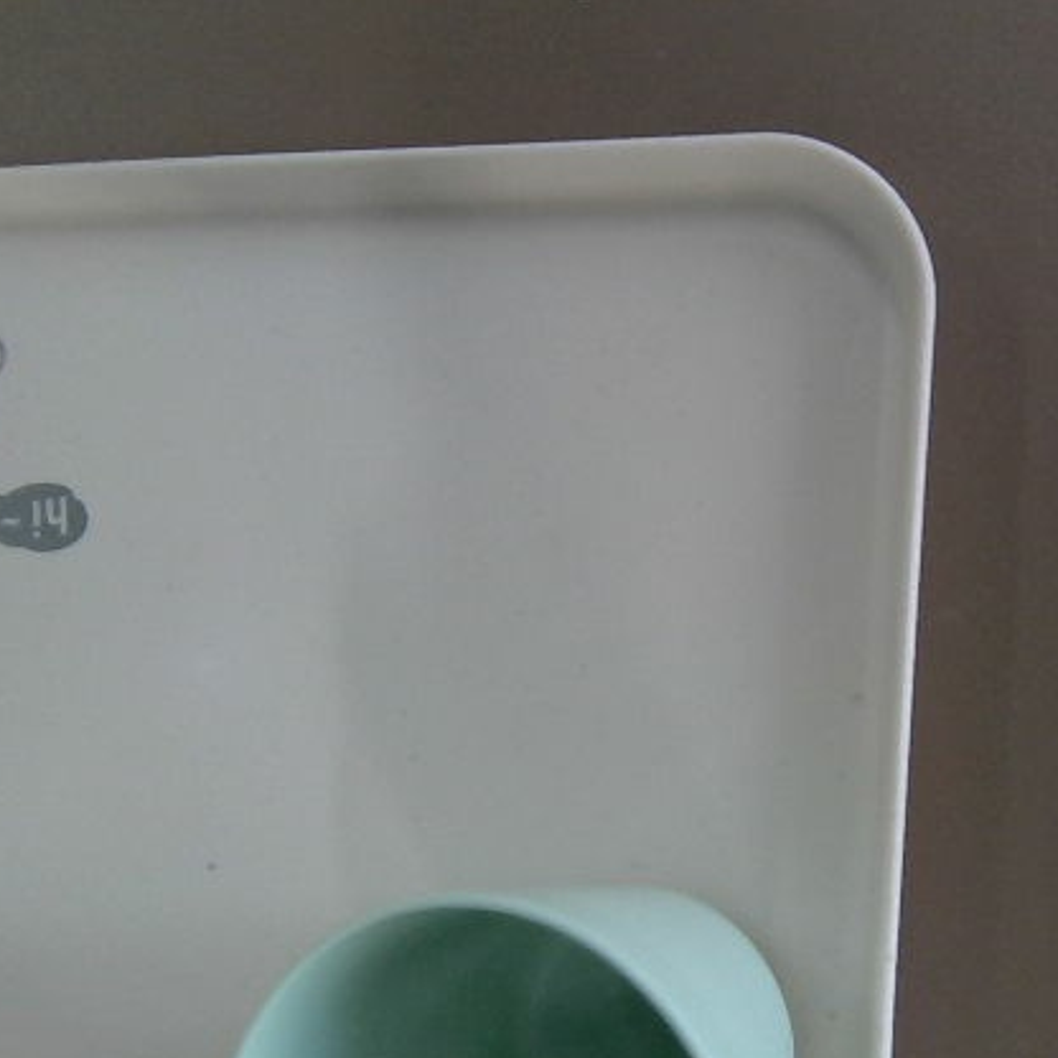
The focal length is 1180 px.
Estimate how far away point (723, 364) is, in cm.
23.7
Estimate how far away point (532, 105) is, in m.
0.25
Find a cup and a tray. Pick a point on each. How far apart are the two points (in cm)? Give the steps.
Cup: pixel (576, 1038), depth ~ 22.4 cm
Tray: pixel (349, 532), depth ~ 25.6 cm
Offset across the image ~ 11.0 cm
Depth offset = 25.6 - 22.4 = 3.2 cm
Distance = sqrt(offset across the image**2 + depth offset**2) = sqrt(11.0**2 + 3.2**2) = 11.5 cm
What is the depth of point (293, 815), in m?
0.26
